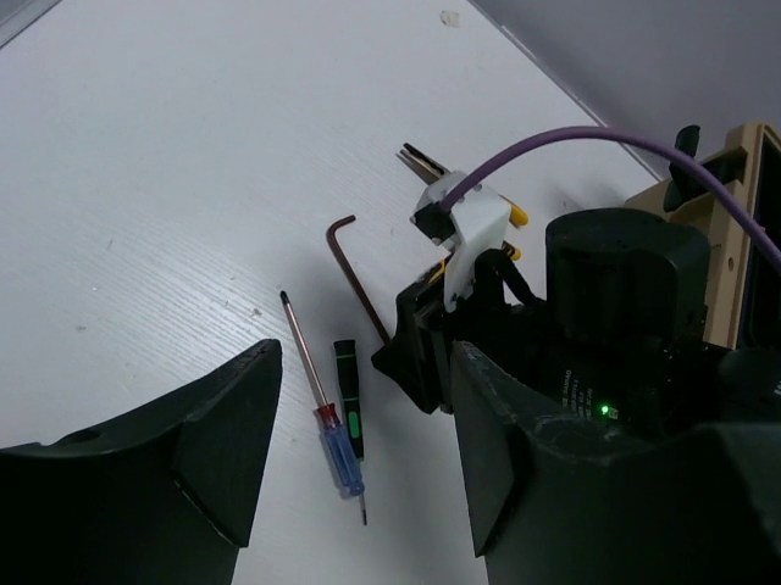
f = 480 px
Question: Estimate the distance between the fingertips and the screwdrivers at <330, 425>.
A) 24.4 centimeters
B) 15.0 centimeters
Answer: A)

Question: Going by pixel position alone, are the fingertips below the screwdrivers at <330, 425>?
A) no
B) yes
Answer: A)

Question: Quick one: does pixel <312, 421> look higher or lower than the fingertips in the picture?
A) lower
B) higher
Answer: A)

